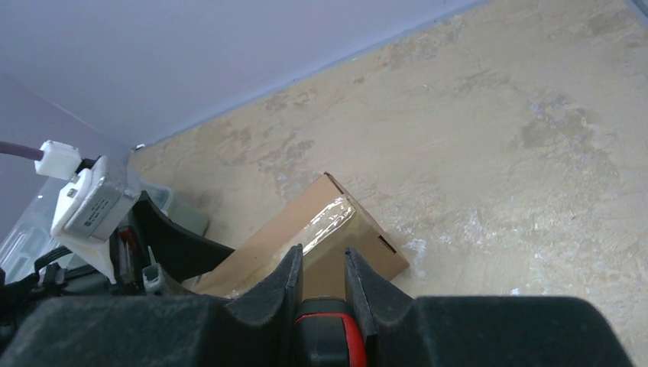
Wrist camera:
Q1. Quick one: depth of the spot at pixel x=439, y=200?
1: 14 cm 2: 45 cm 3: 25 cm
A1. 2: 45 cm

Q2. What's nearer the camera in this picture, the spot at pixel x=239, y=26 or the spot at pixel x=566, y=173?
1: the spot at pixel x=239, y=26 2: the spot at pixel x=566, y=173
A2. 2: the spot at pixel x=566, y=173

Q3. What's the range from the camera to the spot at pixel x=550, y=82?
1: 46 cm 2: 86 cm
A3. 1: 46 cm

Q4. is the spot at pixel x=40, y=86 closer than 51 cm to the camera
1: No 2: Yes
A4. 1: No

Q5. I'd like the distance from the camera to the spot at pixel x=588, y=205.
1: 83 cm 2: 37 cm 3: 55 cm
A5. 2: 37 cm

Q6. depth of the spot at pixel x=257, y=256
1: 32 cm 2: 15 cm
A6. 1: 32 cm

